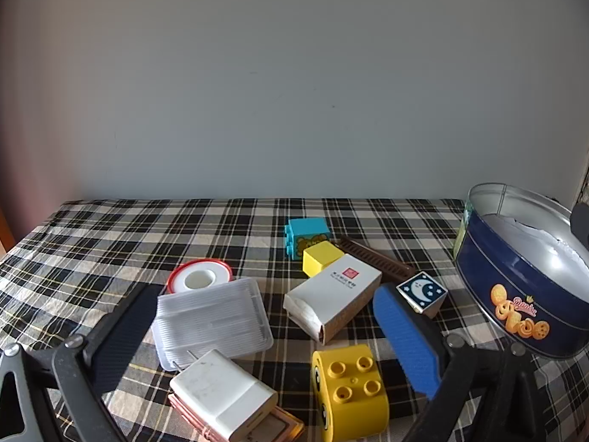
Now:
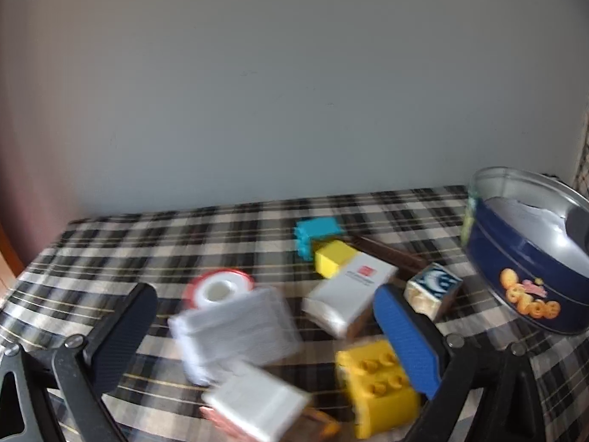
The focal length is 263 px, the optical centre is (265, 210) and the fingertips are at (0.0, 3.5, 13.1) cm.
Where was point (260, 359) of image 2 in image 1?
[232, 351]
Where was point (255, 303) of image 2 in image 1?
[234, 294]
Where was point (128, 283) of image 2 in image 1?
[113, 265]
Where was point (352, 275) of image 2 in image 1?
[337, 276]
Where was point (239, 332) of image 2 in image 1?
[213, 322]
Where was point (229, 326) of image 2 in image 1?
[204, 314]
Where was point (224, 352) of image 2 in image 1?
[196, 340]
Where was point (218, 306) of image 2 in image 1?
[195, 293]
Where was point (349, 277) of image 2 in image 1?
[334, 278]
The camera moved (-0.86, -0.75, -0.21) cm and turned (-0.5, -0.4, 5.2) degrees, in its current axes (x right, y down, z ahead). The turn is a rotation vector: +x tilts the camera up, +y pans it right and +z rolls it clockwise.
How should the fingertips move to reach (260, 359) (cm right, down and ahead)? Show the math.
In image 1: (232, 351)
Lens distortion: too large to triangulate
Depth ≈ 16.1 cm
Right of the camera ≈ -0.4 cm
Down from the camera ≈ 10.3 cm
Offset = (right, down, depth) - fingertips = (-0.4, 10.3, 16.1) - (0.0, 3.5, 13.1) = (-0.4, 6.8, 3.0) cm
Between the fingers? no
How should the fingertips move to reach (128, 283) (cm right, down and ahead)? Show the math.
In image 1: (113, 265)
Lens distortion: too large to triangulate
Depth ≈ 27.8 cm
Right of the camera ≈ -16.6 cm
Down from the camera ≈ 8.8 cm
Offset = (right, down, depth) - fingertips = (-16.6, 8.8, 27.8) - (0.0, 3.5, 13.1) = (-16.6, 5.3, 14.7) cm
Between the fingers? no
